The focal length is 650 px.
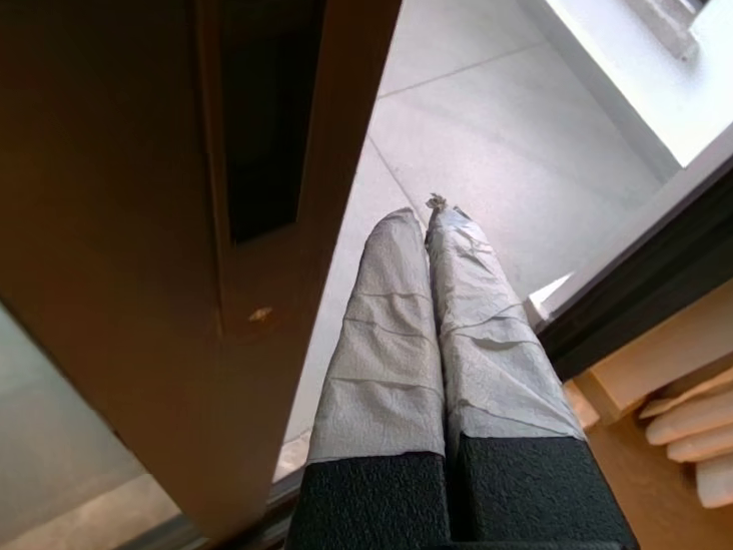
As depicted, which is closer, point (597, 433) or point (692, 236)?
point (692, 236)

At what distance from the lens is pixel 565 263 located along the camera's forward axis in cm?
141.4

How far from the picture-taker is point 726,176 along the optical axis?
0.776 m

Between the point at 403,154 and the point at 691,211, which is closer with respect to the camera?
the point at 691,211

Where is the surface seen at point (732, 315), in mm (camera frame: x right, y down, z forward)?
(505, 56, 896)

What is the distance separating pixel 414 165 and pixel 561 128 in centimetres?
40.5

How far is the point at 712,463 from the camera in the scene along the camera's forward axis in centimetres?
115.5

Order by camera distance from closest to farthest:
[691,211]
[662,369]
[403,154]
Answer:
[691,211], [662,369], [403,154]

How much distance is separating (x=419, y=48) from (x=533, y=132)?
0.351 m

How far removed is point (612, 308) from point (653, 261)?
0.460ft

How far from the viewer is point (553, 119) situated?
158.6cm

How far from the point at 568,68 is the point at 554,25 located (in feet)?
0.392

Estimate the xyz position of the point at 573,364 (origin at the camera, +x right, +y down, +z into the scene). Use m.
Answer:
(0.381, 0.166, 1.207)

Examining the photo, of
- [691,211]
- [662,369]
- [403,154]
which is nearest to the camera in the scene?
[691,211]

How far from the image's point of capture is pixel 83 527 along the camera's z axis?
1.034 metres

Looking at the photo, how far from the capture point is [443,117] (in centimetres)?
152.7

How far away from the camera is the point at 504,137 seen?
5.030ft

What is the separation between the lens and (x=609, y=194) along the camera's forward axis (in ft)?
4.981

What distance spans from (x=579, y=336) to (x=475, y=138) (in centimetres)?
56.7

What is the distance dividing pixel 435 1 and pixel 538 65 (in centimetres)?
31.6

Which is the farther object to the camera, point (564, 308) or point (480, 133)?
point (480, 133)

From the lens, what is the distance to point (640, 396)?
1128 mm

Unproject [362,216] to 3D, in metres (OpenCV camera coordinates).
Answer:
(-0.010, -0.120, 1.361)
